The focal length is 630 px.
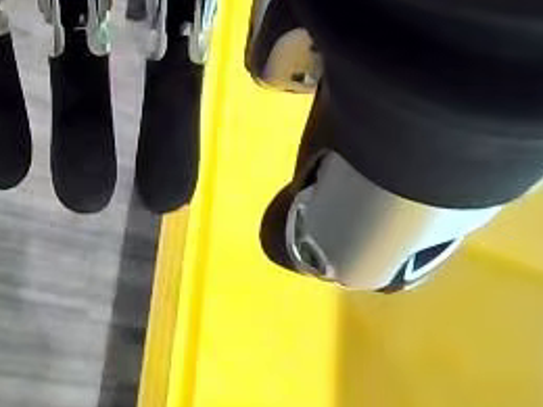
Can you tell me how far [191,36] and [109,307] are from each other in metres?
0.536

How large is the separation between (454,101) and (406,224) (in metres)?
0.037

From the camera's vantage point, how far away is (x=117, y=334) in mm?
636

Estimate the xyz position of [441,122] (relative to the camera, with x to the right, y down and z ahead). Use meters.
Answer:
(0.019, -0.010, 0.075)

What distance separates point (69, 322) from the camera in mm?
611

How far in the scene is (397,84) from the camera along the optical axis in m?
0.071

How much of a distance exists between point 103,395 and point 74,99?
54.0 cm

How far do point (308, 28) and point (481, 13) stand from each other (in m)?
0.022

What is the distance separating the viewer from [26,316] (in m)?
0.588

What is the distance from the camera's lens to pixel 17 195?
595 millimetres

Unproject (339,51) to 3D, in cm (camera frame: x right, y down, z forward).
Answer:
(0.8, -1.8, 7.4)

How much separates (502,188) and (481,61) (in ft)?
0.085

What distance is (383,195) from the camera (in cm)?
9.9

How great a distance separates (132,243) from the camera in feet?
2.149

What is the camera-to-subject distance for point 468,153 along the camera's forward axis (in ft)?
0.262

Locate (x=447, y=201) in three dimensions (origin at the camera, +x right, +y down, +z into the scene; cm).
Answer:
(2.5, -0.1, 9.3)

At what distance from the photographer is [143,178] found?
0.151 meters
